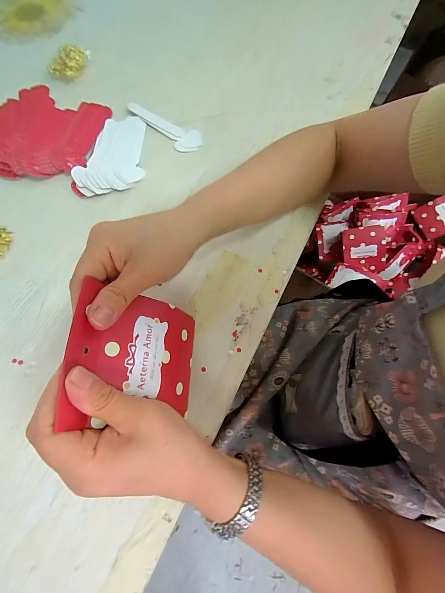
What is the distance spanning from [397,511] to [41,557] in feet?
1.302

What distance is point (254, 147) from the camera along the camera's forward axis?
0.382 m

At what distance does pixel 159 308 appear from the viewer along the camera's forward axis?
221mm

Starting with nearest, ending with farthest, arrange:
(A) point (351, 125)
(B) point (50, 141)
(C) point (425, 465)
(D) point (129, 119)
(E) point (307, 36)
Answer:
1. (C) point (425, 465)
2. (A) point (351, 125)
3. (B) point (50, 141)
4. (D) point (129, 119)
5. (E) point (307, 36)

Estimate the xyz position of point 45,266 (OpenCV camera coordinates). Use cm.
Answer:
(-20.8, -3.5, 29.9)

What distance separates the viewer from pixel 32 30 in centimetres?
45.2

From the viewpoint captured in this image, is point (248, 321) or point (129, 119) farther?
point (129, 119)

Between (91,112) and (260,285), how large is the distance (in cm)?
35.2

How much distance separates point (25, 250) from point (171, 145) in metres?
0.238

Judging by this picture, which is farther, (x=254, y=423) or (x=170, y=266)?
(x=254, y=423)

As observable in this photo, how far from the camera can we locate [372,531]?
22.0 cm

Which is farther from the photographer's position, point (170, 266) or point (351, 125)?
point (351, 125)

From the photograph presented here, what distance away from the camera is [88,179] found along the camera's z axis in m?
0.339

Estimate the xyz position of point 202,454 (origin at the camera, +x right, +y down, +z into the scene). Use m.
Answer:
(-0.015, 0.111, 0.187)

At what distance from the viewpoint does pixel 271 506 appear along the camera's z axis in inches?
8.11

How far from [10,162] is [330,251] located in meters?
0.726

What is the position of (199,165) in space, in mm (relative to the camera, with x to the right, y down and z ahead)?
(-33, -183, 370)

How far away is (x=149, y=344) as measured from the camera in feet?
0.675

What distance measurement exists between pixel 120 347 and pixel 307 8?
2.687 ft

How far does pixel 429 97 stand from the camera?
0.232m

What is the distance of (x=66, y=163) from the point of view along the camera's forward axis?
340 mm

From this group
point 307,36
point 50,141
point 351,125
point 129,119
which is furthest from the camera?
point 307,36

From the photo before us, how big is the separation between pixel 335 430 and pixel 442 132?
12.20 inches
